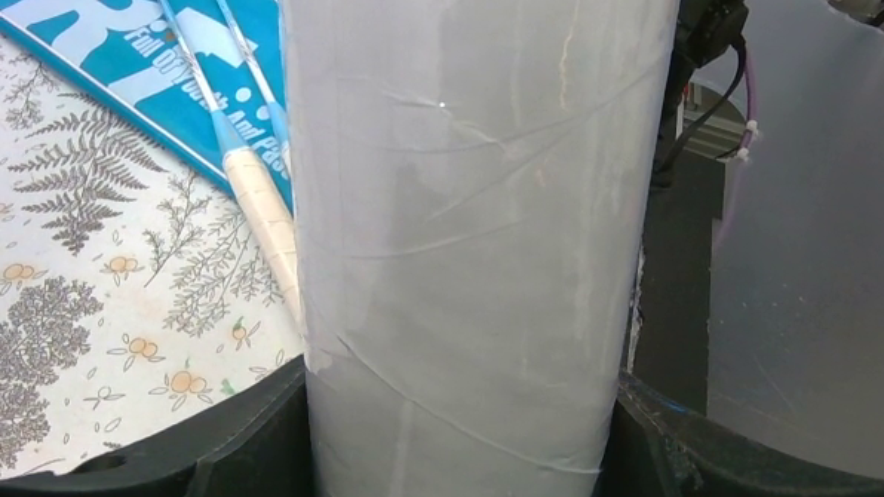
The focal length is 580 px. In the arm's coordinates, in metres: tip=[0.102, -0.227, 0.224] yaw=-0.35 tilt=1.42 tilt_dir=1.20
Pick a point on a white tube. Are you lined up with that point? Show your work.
White tube: at (476, 67)
Where the gripper would land if lowered straight down: (457, 357)
Gap right in the picture ≈ -0.011 m (measured in the arm's xy plane; from this camera angle, the point appears right of the landing spot)
Gap up in the picture ≈ -0.003 m
Picture right, in the arm's axes = (cos(yaw), sin(yaw)) = (cos(-0.35), sin(-0.35)) = (0.939, -0.343)
Picture up, in the arm's axes = (-sin(yaw), cos(yaw)) = (0.343, 0.939)
Move = gap right · picture right + gap up · picture up = -0.011 · (0.939, -0.343) + (-0.003) · (0.343, 0.939) = (-0.011, 0.001) m
Target = tip + move = (0.102, -0.227) + (-0.011, 0.001) = (0.091, -0.226) m
Distance to move = √((-0.011)² + 0.001²) = 0.011 m
Lined up (within 0.02 m)? 0.011 < 0.02, so yes
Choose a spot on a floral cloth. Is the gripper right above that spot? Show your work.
Floral cloth: at (143, 315)
Where the gripper would land if lowered straight down: (457, 357)
Gap right in the picture ≈ -0.167 m
Gap up in the picture ≈ 0.107 m
Picture right, in the arm's axes = (cos(yaw), sin(yaw)) = (cos(-0.35), sin(-0.35)) = (0.939, -0.343)
Picture up, in the arm's axes = (-sin(yaw), cos(yaw)) = (0.343, 0.939)
Move = gap right · picture right + gap up · picture up = -0.167 · (0.939, -0.343) + 0.107 · (0.343, 0.939) = (-0.120, 0.158) m
Target = tip + move = (0.102, -0.227) + (-0.120, 0.158) = (-0.018, -0.069) m
Distance to move = √((-0.120)² + 0.158²) = 0.198 m
Lined up (within 0.02 m)? 0.198 ≥ 0.02, so no
